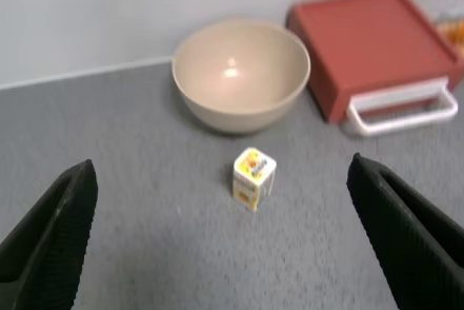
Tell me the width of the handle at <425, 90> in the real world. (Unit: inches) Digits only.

2.6

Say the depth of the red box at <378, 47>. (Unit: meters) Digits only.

0.521

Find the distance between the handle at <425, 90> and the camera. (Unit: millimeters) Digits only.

501

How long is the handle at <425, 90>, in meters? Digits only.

0.156

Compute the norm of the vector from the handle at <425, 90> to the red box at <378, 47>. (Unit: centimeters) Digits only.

9.5

